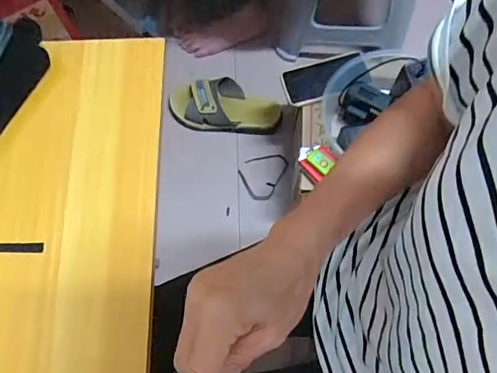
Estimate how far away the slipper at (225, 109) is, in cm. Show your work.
Edges: (168, 101), (283, 108)
Actual size parallel to the image plane ~ 26.2 cm
Size in pixels = sqrt((283 - 168)**2 + (108 - 101)**2) = 115 px
Focal length ~ 430 px
Distance = focal length * actual size / size in pixels = 430 * 26.2 / 115 = 98.0 cm
